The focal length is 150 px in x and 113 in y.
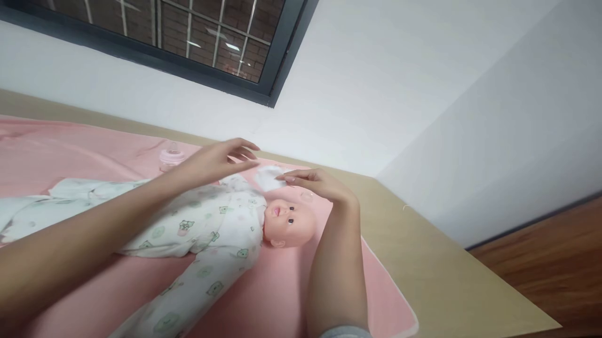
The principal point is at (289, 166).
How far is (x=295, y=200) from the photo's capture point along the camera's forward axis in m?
0.518

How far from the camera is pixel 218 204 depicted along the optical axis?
26.6cm

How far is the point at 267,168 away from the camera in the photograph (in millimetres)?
287

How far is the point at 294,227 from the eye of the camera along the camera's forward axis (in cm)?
27.4

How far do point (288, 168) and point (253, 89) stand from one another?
47.7 cm

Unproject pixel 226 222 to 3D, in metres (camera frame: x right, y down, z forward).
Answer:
(-0.102, 0.119, 0.248)

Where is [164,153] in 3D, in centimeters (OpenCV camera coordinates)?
(-28.7, -4.4, 35.2)

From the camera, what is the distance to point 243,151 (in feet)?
0.870

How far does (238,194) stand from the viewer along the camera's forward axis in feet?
1.018

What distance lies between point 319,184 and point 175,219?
23.5cm

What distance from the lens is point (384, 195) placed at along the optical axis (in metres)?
0.762

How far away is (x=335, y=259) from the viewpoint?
232 mm

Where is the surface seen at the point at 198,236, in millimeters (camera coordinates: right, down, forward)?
(-136, 137, 229)

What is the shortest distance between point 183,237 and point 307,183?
0.711ft

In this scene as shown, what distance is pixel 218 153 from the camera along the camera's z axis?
199mm
